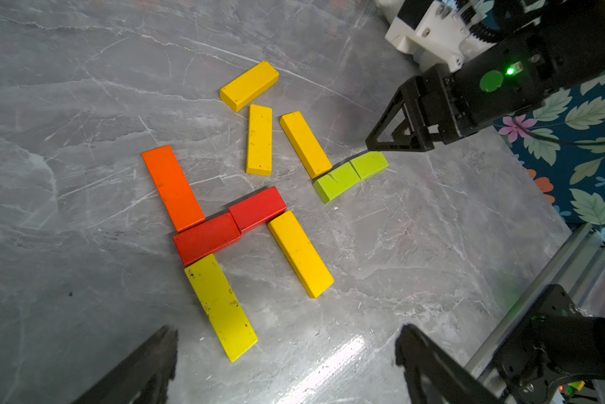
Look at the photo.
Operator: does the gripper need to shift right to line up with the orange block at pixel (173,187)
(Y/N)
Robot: N
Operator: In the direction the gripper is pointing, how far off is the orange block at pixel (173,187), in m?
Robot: roughly 0.156 meters
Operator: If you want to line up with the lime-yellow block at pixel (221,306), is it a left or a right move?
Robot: left
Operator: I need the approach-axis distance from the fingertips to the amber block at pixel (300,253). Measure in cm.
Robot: roughly 14.1 centimeters
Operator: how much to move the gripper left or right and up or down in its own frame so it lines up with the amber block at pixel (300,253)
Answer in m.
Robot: right: 0.008 meters and down: 0.070 meters
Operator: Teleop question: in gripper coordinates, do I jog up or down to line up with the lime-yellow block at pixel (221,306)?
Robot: down
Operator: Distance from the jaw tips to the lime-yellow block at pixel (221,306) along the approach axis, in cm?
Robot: roughly 8.8 centimeters
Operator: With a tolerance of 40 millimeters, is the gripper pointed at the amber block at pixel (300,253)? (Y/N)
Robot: N
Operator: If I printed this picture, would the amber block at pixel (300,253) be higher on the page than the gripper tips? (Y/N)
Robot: Y
